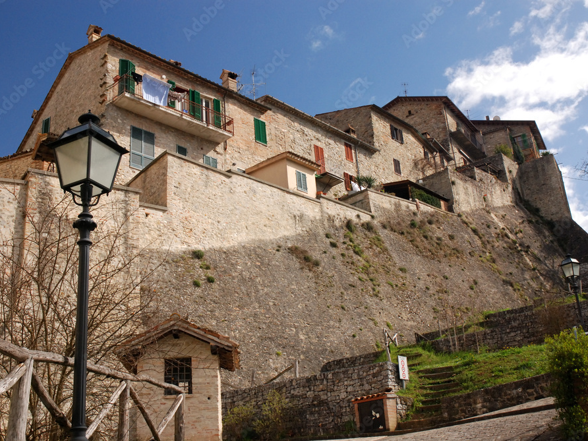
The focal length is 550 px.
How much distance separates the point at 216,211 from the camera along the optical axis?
20224 millimetres

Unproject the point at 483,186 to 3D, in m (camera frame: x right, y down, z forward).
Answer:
(12.97, -2.35, 37.91)

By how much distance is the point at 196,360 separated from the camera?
36.8ft

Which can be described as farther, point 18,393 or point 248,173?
point 248,173

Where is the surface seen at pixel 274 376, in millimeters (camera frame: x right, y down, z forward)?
(-571, 4561, 16183)

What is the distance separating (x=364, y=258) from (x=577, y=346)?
16.0 m

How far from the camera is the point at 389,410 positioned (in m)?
12.2

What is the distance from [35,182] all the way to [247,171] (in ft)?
39.8

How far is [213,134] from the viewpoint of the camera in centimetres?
2473

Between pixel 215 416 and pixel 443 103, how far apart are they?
3996cm

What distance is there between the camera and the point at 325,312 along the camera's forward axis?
66.4ft

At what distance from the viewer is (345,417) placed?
1293 centimetres

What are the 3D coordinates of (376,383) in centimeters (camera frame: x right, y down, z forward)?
(193, 383, 1302)

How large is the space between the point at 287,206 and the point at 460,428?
13816 mm

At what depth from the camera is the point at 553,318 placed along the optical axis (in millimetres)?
16277

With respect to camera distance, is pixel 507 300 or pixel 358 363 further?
pixel 507 300

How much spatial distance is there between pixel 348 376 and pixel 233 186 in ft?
33.6

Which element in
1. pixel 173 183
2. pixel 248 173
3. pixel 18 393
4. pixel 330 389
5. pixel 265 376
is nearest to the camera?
pixel 18 393

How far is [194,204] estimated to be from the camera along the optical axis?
64.5ft

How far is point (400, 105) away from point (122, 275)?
3670cm

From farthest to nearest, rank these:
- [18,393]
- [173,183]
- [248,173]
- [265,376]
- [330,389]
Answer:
[248,173]
[173,183]
[265,376]
[330,389]
[18,393]

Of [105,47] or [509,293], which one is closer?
[105,47]

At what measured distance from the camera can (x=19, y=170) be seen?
19921mm
